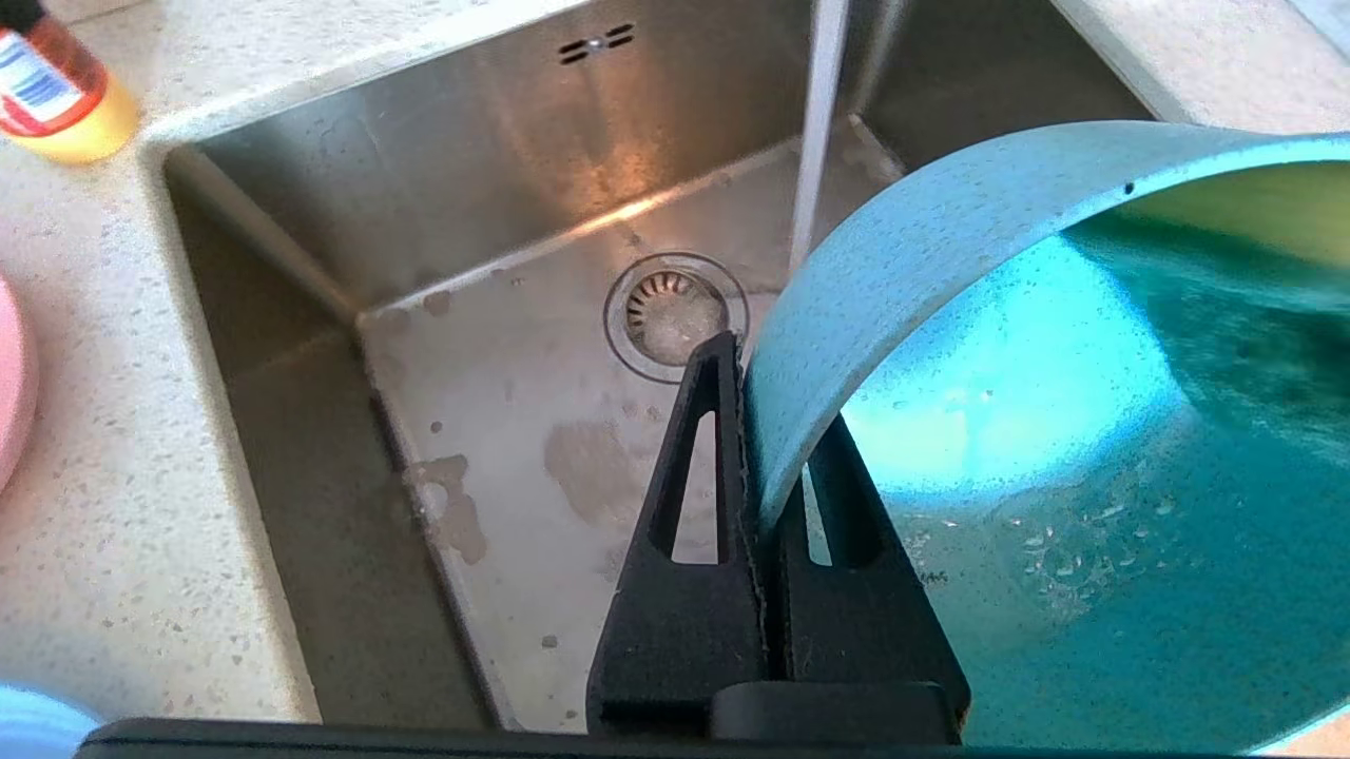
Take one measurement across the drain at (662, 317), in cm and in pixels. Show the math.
Real size ≈ 11.6 cm
Edge pixels: (614, 352), (728, 272)
Size in the image = √((728 - 614)² + (352 - 272)²) = 139 px
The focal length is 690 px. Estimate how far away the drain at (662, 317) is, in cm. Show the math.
Depth = focal length · real size / size in the image = 690 · 11.6 / 139 = 57.6 cm
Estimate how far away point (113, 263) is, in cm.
32.3
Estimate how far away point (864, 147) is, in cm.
60.3
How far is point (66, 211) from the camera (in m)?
0.334
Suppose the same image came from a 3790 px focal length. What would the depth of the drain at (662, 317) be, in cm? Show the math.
Depth = focal length · real size / size in the image = 3790 · 11.6 / 139 = 316.3 cm
